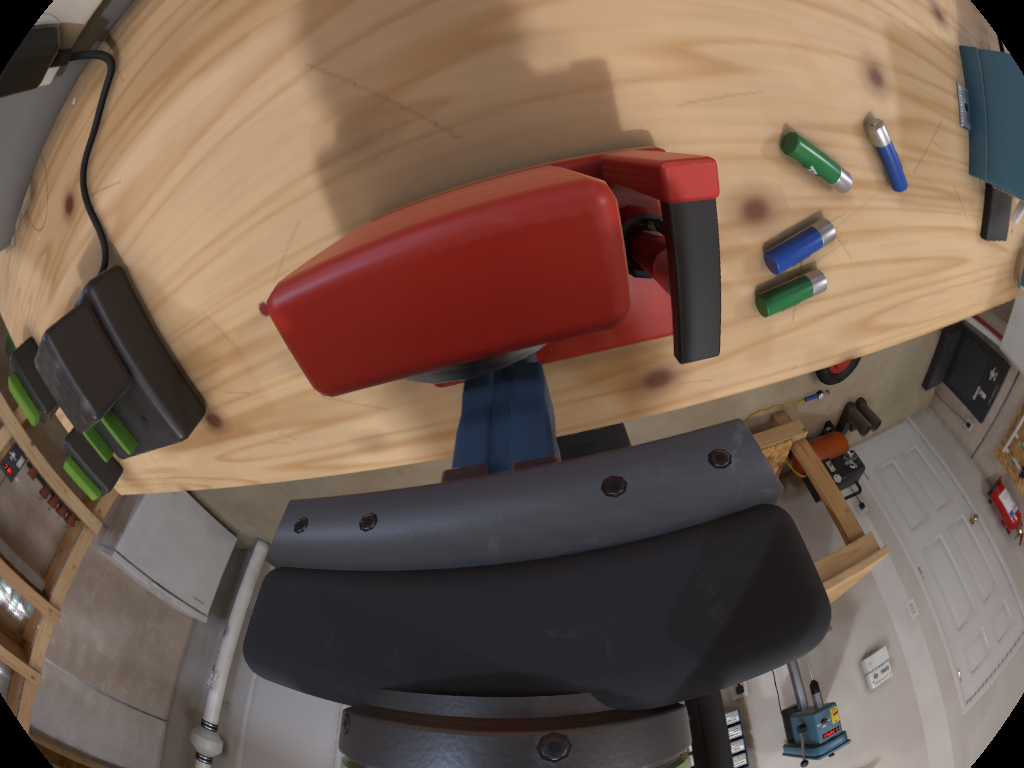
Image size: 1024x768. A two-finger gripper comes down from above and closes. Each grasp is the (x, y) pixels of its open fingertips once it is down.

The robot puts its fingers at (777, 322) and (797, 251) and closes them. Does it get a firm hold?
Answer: No

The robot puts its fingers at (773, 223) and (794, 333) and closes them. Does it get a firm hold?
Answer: No

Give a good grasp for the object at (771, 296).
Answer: [[742, 317], [827, 264]]

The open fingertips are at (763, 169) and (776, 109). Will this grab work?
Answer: No

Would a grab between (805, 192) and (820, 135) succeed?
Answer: Yes

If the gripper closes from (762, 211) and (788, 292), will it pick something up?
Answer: No

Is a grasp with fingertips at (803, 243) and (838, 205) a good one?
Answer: No

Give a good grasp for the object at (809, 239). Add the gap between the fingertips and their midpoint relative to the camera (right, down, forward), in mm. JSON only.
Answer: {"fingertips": [[736, 265], [843, 220]], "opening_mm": 87, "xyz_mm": [154, -78, 143]}

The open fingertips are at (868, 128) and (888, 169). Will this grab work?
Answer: No

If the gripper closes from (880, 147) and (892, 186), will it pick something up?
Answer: No

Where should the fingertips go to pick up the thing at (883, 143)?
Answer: [[864, 167], [896, 143]]

